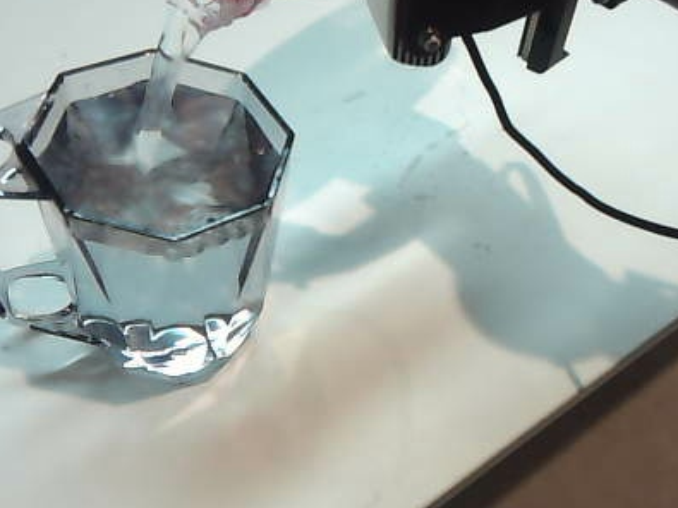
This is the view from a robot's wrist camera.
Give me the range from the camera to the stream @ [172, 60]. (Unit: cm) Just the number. 26.8
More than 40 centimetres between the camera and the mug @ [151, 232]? no
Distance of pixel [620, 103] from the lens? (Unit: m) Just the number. 0.460
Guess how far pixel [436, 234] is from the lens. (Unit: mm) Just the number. 377
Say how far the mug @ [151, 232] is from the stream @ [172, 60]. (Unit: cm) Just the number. 6.7
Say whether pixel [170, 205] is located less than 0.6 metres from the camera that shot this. yes
